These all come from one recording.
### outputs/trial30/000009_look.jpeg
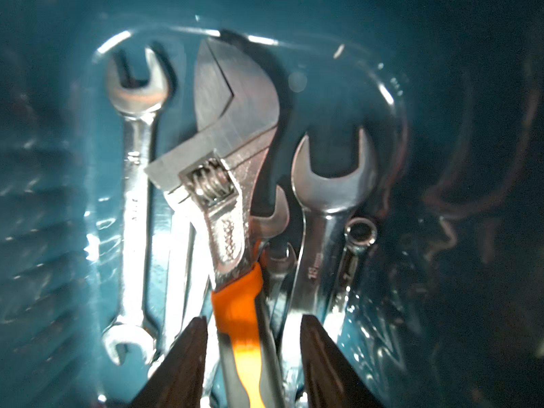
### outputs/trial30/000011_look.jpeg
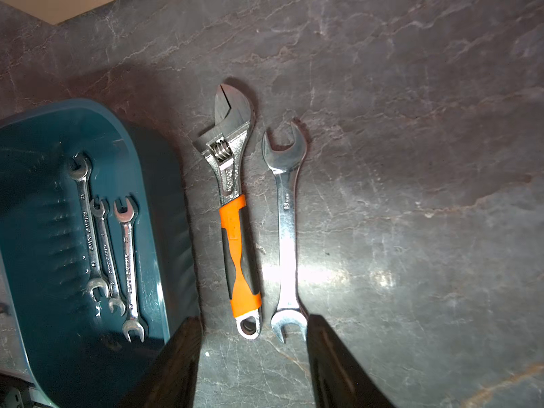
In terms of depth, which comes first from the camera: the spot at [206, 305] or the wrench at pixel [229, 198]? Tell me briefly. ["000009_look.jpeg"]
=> The wrench at pixel [229, 198] is nearer.
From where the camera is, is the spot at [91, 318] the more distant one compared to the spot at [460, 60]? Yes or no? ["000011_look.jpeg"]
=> yes
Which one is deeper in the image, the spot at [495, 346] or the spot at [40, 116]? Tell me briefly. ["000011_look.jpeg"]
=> It's the spot at [495, 346].
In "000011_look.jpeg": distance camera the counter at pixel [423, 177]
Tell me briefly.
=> I'd estimate 170 millimetres.
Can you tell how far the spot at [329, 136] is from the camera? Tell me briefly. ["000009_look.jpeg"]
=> 98 millimetres.
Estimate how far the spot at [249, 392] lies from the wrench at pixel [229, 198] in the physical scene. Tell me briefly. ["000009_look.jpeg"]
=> 82 millimetres or so.
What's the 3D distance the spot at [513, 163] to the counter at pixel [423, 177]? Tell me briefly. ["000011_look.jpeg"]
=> ~49 millimetres
